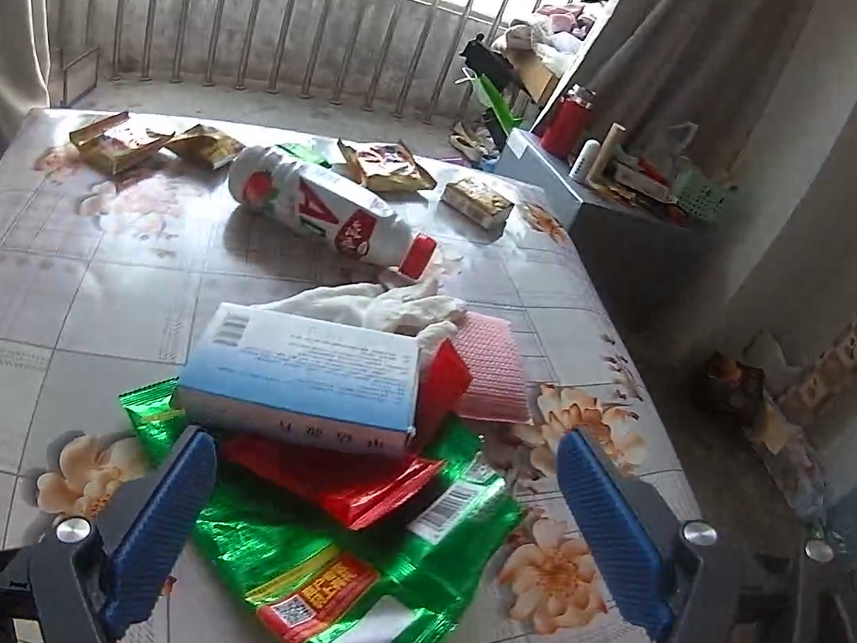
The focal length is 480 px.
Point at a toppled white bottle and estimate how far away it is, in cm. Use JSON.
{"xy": [326, 212], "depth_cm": 39.5}
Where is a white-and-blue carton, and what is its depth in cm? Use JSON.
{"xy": [303, 371], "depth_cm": 25.3}
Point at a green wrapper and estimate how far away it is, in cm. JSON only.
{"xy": [358, 571], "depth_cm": 20.4}
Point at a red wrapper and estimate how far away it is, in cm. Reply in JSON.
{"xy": [333, 479], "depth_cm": 23.6}
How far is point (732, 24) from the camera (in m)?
0.85
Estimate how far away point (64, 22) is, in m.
1.45
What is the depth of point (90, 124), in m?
0.49
